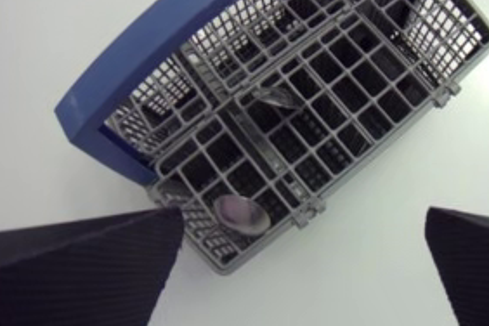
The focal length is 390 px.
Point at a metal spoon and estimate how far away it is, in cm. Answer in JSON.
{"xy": [241, 215], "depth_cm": 17.6}
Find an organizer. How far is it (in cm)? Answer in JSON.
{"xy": [318, 35], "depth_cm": 21.9}
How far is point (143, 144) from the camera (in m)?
0.206
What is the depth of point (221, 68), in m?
0.222
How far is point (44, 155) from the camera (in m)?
0.331
